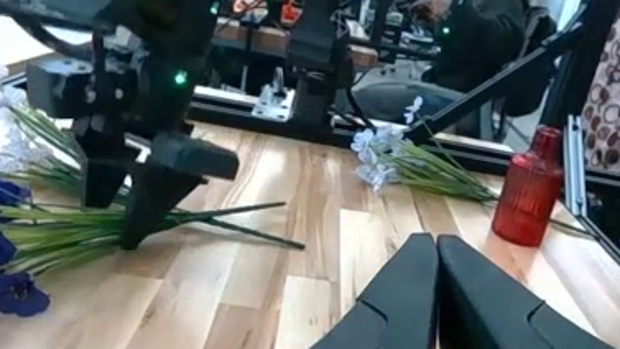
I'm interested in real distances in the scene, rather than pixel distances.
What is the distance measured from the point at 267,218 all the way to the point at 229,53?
4.738 ft

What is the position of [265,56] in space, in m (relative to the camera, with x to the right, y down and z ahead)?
(-0.138, -0.386, 1.782)

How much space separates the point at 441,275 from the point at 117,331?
1.036 feet

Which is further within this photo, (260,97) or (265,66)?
(265,66)

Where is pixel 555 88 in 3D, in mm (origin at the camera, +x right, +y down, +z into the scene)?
(352, -125, 722)

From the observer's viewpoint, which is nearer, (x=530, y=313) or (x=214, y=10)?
(x=530, y=313)

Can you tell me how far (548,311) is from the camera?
0.224ft

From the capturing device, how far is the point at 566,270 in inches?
20.21

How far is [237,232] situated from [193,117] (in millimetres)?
314

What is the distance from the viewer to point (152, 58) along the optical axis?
15.66 inches

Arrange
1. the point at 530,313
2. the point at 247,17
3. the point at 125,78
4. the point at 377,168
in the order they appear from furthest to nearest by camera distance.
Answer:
the point at 247,17 > the point at 377,168 > the point at 125,78 > the point at 530,313

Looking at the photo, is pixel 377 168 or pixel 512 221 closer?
pixel 512 221

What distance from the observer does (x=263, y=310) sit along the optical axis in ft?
1.30

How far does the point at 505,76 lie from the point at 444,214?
24.4cm

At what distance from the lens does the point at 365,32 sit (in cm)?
215.1

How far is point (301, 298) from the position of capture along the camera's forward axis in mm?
415

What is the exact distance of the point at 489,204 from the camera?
2.125 feet

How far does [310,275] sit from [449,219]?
21.5cm

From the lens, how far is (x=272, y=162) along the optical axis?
0.67m

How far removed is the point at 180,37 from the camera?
1.317 feet

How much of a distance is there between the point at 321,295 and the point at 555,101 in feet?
1.64

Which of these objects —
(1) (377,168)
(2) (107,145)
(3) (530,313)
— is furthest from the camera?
(1) (377,168)

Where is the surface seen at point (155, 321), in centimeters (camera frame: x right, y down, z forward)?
(-9.9, 9.6, 36.8)
